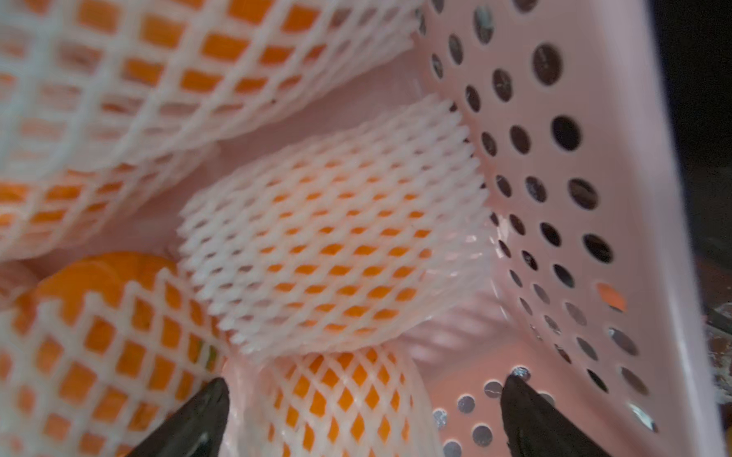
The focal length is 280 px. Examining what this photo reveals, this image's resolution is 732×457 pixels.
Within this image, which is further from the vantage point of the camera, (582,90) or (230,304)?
(230,304)

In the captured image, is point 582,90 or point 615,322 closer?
point 582,90

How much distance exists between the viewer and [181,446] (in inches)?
2.73

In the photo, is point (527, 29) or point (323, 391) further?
point (323, 391)

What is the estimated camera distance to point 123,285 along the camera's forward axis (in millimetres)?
78

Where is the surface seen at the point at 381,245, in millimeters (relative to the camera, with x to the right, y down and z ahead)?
(4, 5, 83)

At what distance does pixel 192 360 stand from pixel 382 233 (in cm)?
7.1

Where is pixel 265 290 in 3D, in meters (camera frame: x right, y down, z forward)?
(-0.030, 0.018, 0.083)

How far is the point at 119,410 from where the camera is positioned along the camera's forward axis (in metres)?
0.072

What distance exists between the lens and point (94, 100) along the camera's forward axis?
0.060 m

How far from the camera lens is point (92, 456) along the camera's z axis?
0.069m

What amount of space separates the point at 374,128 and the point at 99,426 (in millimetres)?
107

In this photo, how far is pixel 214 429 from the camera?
84mm

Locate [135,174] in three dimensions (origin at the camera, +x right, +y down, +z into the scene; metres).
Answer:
(-0.073, -0.016, 0.086)

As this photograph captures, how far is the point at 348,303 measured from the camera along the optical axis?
8.5cm

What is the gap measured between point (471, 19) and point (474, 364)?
0.467 feet

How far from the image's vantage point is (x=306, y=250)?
0.080 metres

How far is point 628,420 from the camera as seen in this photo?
91mm

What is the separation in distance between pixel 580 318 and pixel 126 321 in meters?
0.137

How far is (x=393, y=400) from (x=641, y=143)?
9.4cm

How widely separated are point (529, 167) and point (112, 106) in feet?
0.345
